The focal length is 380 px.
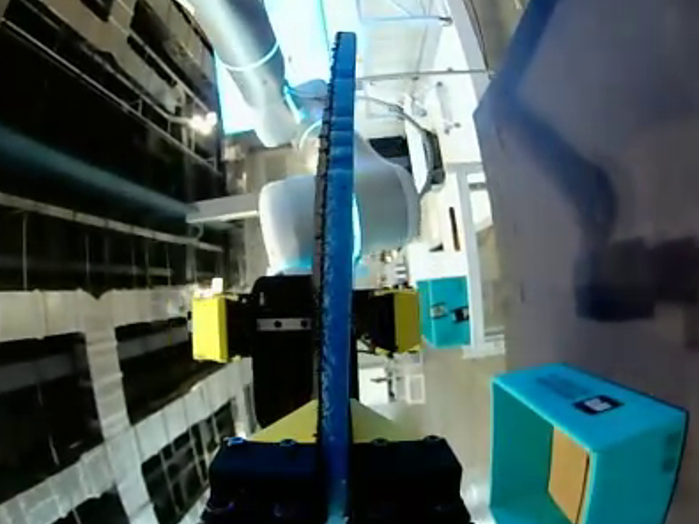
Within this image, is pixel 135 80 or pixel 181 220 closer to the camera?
pixel 135 80

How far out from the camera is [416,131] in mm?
4026

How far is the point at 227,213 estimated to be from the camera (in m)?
6.42

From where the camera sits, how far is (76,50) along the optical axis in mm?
3426

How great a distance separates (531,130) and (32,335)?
16.500ft

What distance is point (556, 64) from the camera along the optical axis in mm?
475

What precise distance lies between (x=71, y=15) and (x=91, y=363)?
15.920 feet

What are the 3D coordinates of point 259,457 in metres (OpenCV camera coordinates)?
(-0.022, 0.047, 0.080)

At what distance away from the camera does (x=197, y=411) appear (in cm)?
626.9

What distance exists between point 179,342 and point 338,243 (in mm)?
7031

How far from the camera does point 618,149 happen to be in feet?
1.24

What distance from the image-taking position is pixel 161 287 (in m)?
5.86

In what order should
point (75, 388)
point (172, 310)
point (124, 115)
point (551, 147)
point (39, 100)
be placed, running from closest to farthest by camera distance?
point (551, 147)
point (39, 100)
point (75, 388)
point (124, 115)
point (172, 310)

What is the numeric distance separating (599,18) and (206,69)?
764.9 cm

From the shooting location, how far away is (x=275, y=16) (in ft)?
5.71

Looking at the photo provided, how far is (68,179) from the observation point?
377.5cm

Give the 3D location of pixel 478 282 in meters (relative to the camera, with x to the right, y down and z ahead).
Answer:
(0.511, 0.081, 1.420)

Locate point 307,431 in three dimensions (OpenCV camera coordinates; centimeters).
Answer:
(-1.2, 4.7, 9.7)

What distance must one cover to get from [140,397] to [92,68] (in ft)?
16.85

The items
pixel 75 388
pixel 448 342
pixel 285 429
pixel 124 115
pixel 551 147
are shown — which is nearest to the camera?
pixel 285 429

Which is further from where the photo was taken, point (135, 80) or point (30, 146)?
point (135, 80)

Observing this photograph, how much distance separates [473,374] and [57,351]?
5186 millimetres
